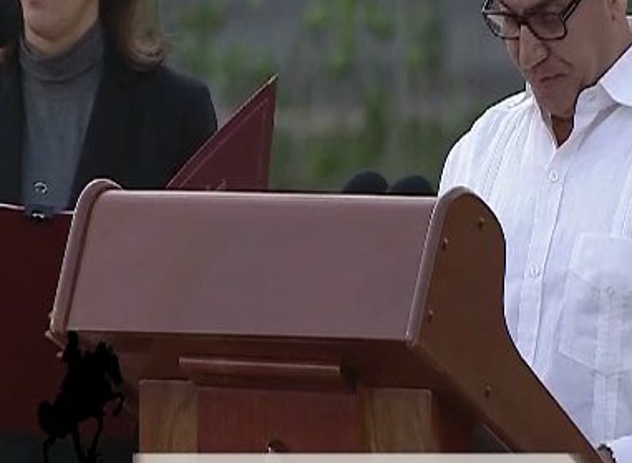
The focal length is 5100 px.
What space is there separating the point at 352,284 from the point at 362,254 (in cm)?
4

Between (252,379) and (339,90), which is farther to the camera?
(339,90)

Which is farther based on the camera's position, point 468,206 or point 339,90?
point 339,90

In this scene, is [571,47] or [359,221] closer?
[359,221]

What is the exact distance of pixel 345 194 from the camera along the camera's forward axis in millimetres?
5789

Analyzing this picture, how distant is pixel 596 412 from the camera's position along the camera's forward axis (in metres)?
6.74

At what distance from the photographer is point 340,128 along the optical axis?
2485 cm

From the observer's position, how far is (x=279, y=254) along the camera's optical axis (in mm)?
5544

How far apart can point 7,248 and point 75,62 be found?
1.23 metres

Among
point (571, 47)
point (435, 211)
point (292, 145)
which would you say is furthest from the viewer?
point (292, 145)

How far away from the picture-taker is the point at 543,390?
5.86 m

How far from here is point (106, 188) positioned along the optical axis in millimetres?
5940

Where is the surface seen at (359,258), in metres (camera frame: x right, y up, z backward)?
(0.05, -0.03, -5.48)

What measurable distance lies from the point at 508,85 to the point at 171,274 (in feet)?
75.9

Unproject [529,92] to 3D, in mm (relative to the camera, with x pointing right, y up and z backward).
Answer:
(299, 195, -7121)

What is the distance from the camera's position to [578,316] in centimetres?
676

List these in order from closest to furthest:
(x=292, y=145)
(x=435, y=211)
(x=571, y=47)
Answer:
1. (x=435, y=211)
2. (x=571, y=47)
3. (x=292, y=145)

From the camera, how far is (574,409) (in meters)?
6.79

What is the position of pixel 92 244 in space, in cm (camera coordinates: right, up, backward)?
(-26, -2, -583)

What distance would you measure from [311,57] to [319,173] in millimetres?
2787

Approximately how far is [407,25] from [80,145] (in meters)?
16.6

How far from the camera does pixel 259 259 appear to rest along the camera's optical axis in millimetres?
5556

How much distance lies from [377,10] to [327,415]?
1910cm
